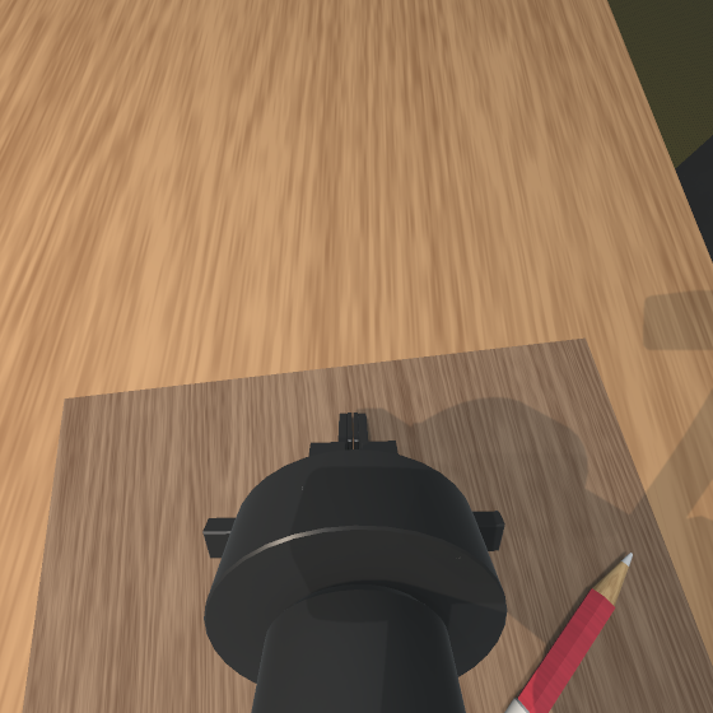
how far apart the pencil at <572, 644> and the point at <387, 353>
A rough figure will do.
0.15 meters
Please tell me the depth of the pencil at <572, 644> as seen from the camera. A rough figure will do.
0.14 meters
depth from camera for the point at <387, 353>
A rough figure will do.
0.19 meters
